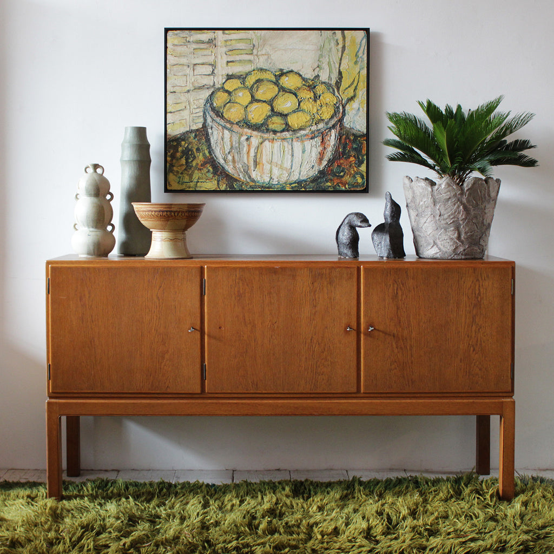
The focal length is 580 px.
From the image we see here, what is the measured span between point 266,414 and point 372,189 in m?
1.10

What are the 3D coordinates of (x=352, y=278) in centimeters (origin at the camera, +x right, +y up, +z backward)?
(28, 0, -214)

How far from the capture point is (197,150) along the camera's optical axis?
2549 millimetres

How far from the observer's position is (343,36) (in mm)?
2508

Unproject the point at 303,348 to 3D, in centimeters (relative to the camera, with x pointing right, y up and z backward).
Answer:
(10, -26, -215)

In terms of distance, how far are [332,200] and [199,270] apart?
30.0 inches

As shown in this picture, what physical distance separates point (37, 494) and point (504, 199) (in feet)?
7.53

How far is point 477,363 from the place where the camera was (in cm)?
216

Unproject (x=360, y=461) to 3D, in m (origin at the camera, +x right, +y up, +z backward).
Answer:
(0.38, -0.83, -2.63)

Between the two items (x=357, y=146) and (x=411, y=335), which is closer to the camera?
(x=411, y=335)

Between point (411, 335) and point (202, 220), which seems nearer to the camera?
point (411, 335)

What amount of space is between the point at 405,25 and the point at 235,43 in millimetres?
741

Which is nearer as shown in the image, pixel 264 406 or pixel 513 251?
pixel 264 406

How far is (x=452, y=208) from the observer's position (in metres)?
2.20

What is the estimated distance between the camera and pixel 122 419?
8.64 feet

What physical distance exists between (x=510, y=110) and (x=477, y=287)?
3.00 feet

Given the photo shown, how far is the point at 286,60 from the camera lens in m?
2.52

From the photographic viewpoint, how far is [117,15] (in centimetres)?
253

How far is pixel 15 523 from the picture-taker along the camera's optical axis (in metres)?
2.04

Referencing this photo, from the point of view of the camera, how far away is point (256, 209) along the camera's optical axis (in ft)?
8.53

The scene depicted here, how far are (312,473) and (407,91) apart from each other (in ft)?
5.68
